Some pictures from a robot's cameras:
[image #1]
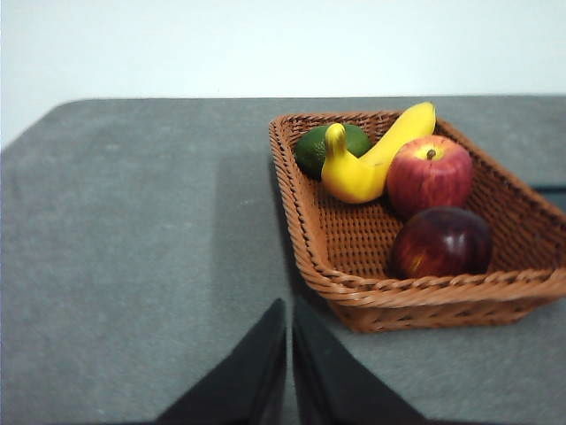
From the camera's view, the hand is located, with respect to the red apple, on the left.
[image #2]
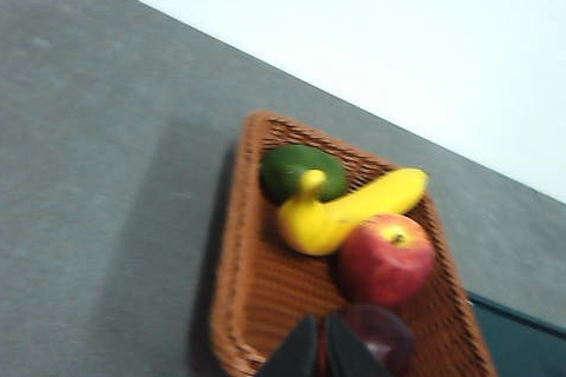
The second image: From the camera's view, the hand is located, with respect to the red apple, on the left.
